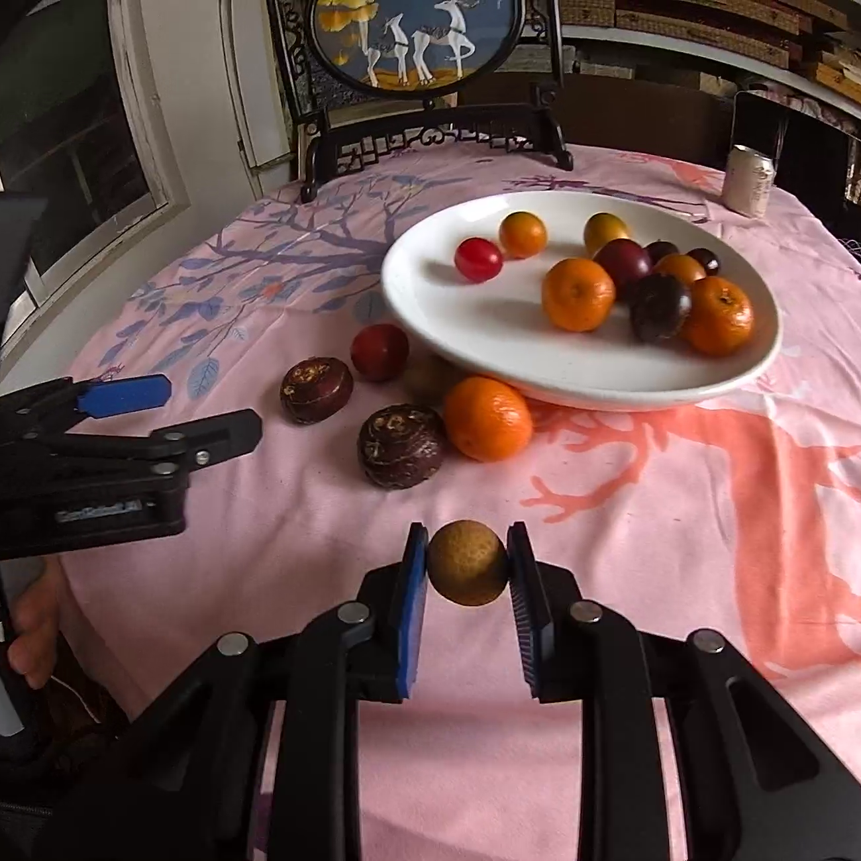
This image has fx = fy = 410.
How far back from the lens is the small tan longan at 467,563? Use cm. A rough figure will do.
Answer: about 10 cm
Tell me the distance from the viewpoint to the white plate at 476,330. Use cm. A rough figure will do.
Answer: about 23 cm
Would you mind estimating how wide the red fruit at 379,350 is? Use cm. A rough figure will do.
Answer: about 3 cm
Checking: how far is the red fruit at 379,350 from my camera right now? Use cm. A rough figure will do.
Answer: about 20 cm
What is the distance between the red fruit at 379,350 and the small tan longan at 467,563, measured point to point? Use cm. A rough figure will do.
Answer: about 14 cm
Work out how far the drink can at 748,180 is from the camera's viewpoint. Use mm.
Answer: about 342 mm
